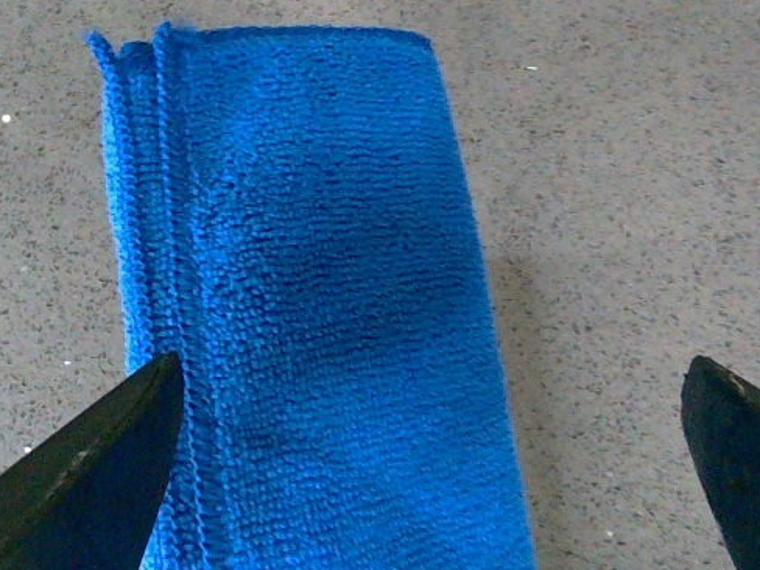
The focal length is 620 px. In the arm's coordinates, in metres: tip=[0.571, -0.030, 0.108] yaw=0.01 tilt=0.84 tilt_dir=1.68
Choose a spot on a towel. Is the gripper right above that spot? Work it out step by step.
Towel: pixel (316, 335)
Spot straight below the gripper: (424, 399)
Error right in the picture ≈ -0.023 m
Error up in the picture ≈ 0.012 m
Picture right, in the arm's axes = (cos(yaw), sin(yaw)) = (cos(0.01), sin(0.01)) = (1.000, 0.010)
Picture up, in the arm's axes = (-sin(yaw), cos(yaw)) = (-0.010, 1.000)
Move = error right × picture right + error up × picture up = -0.023 × (1.000, 0.010) + 0.012 × (-0.010, 1.000) = (-0.023, 0.012) m
Target = tip + move = (0.571, -0.030) + (-0.023, 0.012) = (0.548, -0.018) m
Distance to move = √((-0.023)² + 0.012²) = 0.026 m
Lined up (within 0.02 m)? 0.026 ≥ 0.02, so no
